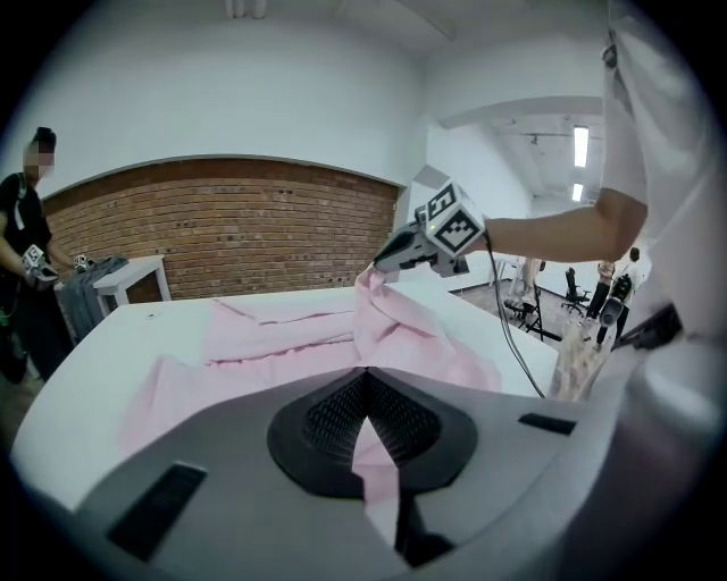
How much distance separates the camera from the point at (x=245, y=281)?
Options: 1.23 metres | 0.56 metres
-> 1.23 metres
Does the point at (x=220, y=396) appear closer to the camera than the point at (x=307, y=227) in this picture?
Options: Yes | No
-> Yes
What distance is the point at (x=352, y=137) from the camera at?
Options: 1.13 metres | 0.67 metres
-> 1.13 metres
From this vantage point, how far off is the point at (x=340, y=157)?
Options: 0.80 metres | 1.15 metres
-> 1.15 metres
Camera-to-point at (x=327, y=193) range?
Options: 1.32 metres | 0.73 metres
-> 1.32 metres
From where this photo was taken, how far away is the point at (x=384, y=151)?
Options: 0.79 metres | 1.30 metres
-> 1.30 metres
Distance of the point at (x=245, y=281) relative to the point at (x=384, y=151)?
Options: 0.64 metres | 1.03 metres | 2.60 metres | 1.63 metres
-> 1.63 metres
